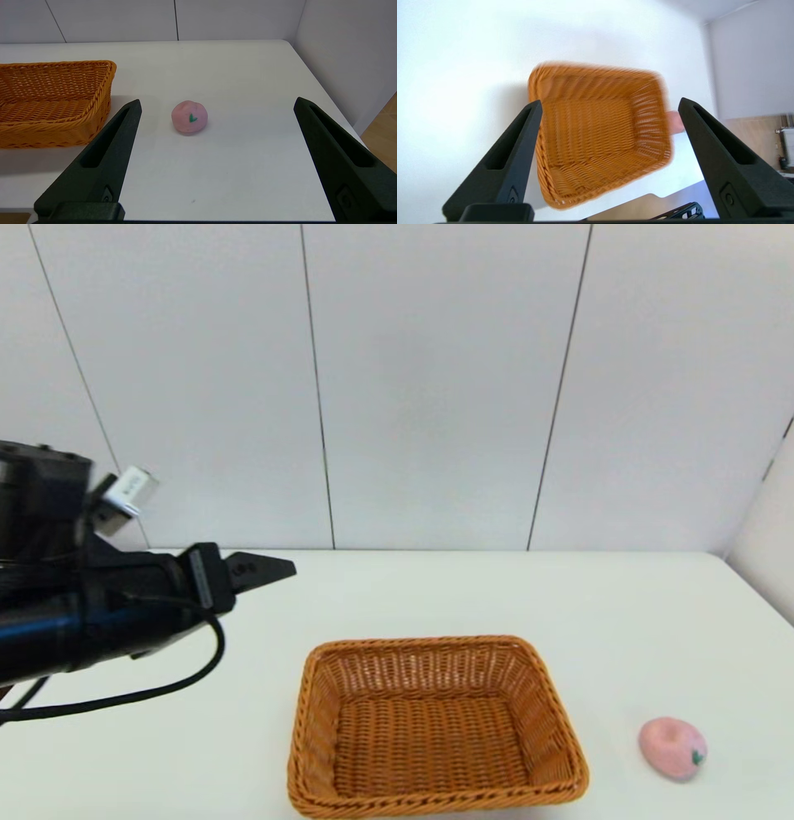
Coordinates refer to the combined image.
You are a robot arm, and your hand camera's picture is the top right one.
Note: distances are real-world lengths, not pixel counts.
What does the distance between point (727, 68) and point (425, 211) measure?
3.215 feet

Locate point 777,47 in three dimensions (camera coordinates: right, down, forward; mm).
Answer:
(619, -232, 687)

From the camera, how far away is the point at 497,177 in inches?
2.81

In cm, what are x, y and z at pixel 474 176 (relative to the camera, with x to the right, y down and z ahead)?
(-4.4, 2.2, 7.1)

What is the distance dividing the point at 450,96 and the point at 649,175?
1.488 ft

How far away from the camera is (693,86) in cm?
73.6

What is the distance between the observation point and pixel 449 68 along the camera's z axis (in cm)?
28.9

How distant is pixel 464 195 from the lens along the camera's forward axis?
6.5 centimetres

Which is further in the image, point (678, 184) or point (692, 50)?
point (692, 50)

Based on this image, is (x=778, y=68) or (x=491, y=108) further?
(x=778, y=68)

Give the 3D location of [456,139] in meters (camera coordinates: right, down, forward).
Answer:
(-0.200, 0.034, 0.280)

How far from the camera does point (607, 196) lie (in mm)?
422

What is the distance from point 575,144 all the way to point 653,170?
16.2 cm

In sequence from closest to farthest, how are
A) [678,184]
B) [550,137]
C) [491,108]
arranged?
[491,108]
[550,137]
[678,184]

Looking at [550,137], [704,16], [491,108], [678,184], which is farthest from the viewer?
[704,16]

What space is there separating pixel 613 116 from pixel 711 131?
357 mm

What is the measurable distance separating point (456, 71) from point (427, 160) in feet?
0.424

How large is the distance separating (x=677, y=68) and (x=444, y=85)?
647 millimetres

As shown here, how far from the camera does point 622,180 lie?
1.111ft

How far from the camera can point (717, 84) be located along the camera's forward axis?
0.841m

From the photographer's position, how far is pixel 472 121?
0.294m

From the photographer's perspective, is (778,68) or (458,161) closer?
(458,161)

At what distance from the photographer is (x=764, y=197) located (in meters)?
0.065
